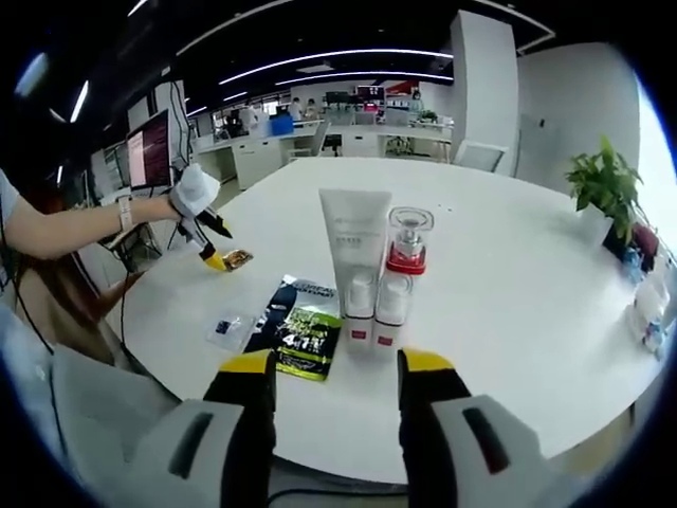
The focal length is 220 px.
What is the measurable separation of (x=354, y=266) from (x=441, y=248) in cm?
28.3

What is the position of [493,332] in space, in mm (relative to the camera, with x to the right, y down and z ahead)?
(222, 113, 243)

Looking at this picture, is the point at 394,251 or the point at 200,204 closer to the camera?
the point at 394,251

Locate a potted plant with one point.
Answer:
[606,185]

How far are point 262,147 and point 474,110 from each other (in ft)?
8.563

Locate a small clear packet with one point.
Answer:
(227, 327)

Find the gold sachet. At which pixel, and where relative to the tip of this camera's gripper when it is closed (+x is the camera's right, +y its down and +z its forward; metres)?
(237, 257), offset (-0.215, -0.046, 0.299)

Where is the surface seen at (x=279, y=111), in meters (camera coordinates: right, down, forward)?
(-1.511, -3.770, 4.940)

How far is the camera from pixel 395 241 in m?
0.191

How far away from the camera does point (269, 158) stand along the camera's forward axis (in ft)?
8.492

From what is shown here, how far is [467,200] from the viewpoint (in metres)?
0.601

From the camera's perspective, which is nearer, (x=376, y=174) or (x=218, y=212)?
(x=218, y=212)

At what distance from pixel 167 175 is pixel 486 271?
0.776 metres

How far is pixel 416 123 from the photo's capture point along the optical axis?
12.494 ft

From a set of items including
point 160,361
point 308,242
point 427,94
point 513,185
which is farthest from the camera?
point 427,94

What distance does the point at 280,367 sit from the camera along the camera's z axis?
0.238 metres

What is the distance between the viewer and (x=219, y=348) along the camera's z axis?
0.261m

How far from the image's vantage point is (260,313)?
313mm

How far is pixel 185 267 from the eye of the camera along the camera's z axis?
422 mm

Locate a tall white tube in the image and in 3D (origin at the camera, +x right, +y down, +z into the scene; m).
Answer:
[354, 265], at (0.017, 0.011, 0.206)

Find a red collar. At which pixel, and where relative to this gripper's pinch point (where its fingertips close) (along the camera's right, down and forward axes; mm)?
[406, 260], offset (50, -49, 60)

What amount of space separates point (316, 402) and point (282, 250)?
0.306 meters
